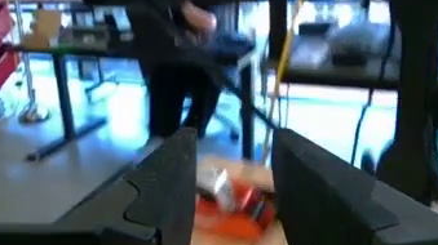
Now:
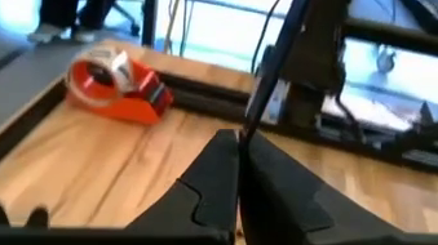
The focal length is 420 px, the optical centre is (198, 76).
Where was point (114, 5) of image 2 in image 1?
[213, 115]
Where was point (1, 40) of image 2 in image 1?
[115, 155]
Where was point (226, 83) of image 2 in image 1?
hidden
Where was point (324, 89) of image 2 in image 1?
[428, 194]
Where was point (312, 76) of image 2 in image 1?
[410, 185]
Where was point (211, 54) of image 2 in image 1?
hidden
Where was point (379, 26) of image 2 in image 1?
out of view
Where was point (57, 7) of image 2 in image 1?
[162, 120]
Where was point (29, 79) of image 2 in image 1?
hidden
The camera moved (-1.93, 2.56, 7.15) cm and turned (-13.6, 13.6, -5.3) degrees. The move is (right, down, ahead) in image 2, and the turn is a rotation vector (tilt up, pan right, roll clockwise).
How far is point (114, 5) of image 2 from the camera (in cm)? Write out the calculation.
In image 1: (213, 115)
Lens distortion: small
Corrected for the turn = (213, 115) rotated by (13.6, -13.6, 5.3) degrees = (113, 11)
Shift in y = 11 - 5 = 6 px, too small to triangulate
Estimated depth ~ 303.4 cm
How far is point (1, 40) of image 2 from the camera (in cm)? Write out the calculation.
In image 1: (115, 155)
Lens distortion: small
Corrected for the turn = (115, 155) rotated by (13.6, -13.6, 5.3) degrees = (3, 43)
Shift in y = 43 - 40 = 3 px, too small to triangulate
Estimated depth ~ 287.5 cm
